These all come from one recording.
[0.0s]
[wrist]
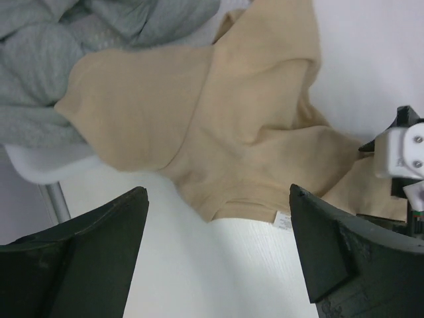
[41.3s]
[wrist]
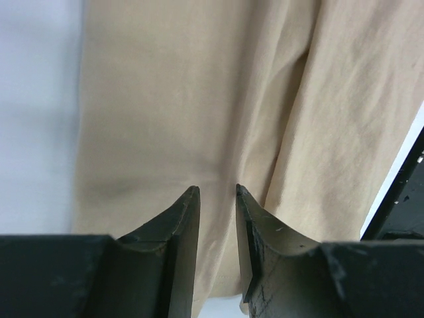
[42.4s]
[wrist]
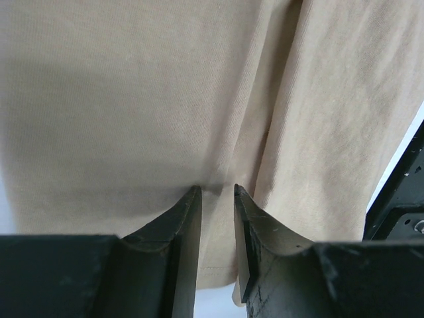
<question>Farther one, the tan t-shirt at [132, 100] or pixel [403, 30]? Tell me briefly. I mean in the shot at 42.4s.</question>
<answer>pixel [403, 30]</answer>
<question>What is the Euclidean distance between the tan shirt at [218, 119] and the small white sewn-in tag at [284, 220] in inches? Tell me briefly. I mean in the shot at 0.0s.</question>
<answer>roughly 7.9 in</answer>
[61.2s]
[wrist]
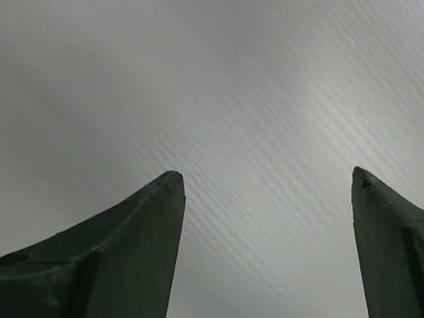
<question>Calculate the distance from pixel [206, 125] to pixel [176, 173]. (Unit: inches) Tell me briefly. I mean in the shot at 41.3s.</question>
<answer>It comes to 1.4 in.</answer>
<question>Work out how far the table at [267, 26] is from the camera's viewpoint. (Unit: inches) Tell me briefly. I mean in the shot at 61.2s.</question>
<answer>8.5 in.</answer>
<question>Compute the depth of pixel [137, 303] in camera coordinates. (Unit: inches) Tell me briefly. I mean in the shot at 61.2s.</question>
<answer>Close to 4.0 in.</answer>
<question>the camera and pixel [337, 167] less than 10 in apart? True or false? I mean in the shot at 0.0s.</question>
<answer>false</answer>
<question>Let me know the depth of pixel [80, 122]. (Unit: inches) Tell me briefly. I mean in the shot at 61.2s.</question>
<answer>9.5 in, roughly.</answer>
